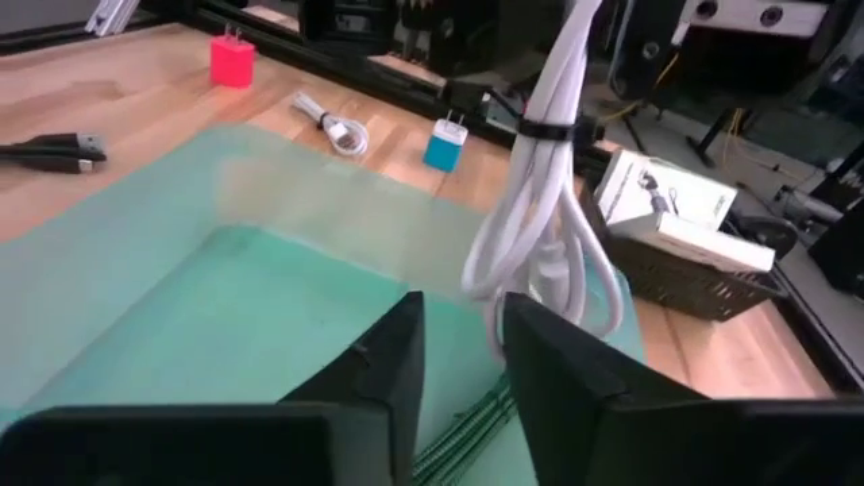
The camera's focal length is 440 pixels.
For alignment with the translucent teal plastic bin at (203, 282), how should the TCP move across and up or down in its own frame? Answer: left 13.7 centimetres; down 5.3 centimetres
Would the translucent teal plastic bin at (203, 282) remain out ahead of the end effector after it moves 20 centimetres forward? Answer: no
